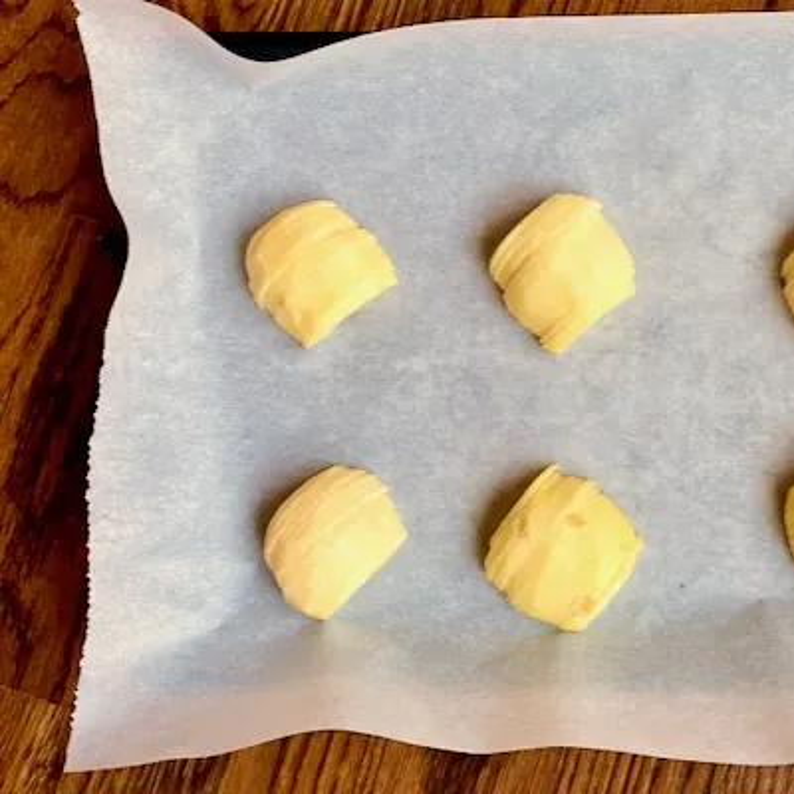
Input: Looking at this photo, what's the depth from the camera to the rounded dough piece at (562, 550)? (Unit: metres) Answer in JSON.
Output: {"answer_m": 0.684}
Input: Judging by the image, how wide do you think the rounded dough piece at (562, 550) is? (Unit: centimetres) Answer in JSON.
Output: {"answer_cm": 5.6}
